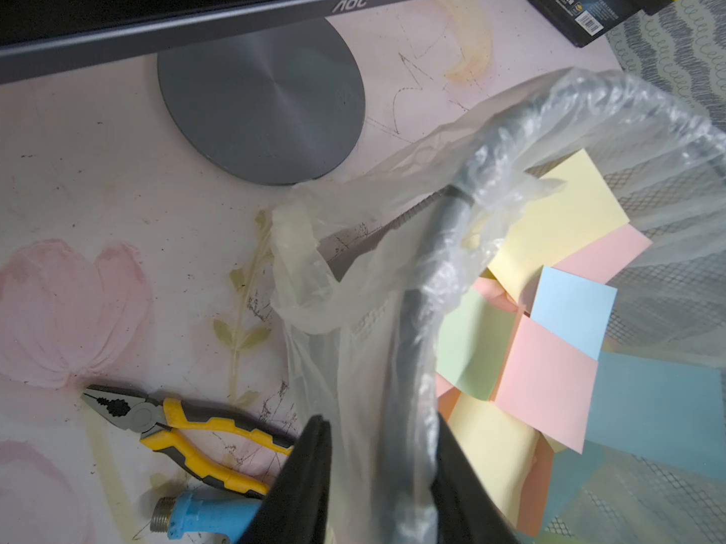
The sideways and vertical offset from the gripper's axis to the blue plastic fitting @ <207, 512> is 12.8 centimeters to the left and 20.0 centimeters down.
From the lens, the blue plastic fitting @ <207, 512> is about 25.7 centimeters away.
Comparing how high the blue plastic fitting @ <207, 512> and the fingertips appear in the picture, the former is lower.
